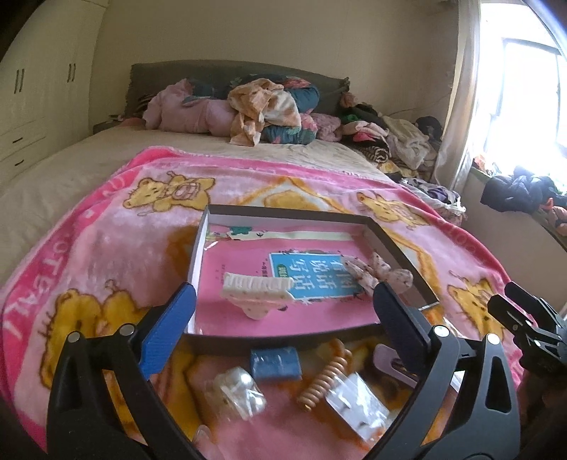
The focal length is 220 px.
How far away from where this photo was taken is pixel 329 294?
10.29 inches

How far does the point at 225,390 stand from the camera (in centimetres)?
11.8

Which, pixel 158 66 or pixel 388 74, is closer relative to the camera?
pixel 158 66

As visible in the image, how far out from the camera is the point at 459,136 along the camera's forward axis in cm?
125.4

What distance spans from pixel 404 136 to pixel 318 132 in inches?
29.07

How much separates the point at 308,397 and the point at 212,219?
0.943 ft

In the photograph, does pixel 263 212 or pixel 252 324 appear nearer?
pixel 252 324

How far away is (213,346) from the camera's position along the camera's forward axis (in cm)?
15.8

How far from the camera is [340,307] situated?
0.25 meters

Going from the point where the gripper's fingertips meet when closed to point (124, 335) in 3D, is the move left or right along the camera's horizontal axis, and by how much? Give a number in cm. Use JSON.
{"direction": "left", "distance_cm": 5.9}

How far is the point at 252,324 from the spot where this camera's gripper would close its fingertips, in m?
0.11

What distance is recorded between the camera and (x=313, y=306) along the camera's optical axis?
9.47 inches

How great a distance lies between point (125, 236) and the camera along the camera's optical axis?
273 mm

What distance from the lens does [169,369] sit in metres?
0.14

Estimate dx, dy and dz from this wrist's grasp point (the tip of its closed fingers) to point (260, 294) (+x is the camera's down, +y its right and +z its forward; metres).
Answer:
(0.033, -0.022, 0.075)

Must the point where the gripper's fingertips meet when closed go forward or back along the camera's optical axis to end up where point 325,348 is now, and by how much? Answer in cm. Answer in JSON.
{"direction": "forward", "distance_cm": 5.4}

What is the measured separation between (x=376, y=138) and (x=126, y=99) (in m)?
2.33

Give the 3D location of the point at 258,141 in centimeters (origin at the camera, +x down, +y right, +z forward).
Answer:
(-42.9, -12.5, 105.3)

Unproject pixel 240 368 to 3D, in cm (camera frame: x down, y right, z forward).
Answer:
(11.2, -3.3, 14.1)

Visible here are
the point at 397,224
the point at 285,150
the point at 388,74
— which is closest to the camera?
the point at 397,224

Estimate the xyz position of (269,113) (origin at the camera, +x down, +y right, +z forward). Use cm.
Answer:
(-59.1, -7.0, 105.3)

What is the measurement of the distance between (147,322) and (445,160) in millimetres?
2066

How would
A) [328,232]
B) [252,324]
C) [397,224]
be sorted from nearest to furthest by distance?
[252,324] → [328,232] → [397,224]

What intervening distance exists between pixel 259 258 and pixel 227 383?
0.19 m

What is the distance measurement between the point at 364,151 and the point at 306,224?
1.39m

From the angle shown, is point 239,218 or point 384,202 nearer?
point 239,218

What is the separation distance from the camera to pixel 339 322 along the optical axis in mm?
225
